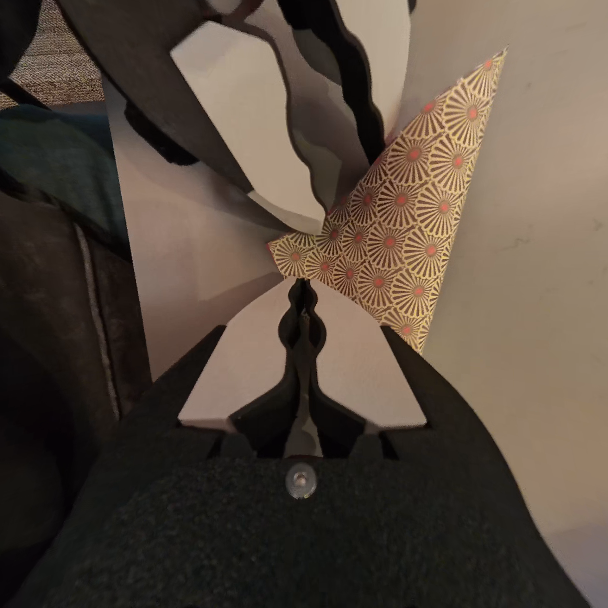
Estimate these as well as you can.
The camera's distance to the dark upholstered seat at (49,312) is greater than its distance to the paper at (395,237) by 5.4 cm.
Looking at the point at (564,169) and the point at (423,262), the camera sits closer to the point at (423,262).
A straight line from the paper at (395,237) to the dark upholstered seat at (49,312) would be 21.7 cm long.
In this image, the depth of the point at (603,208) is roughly 15.9 cm.
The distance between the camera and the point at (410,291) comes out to 11.4 cm.
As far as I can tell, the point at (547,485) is 16.0 cm from the camera.
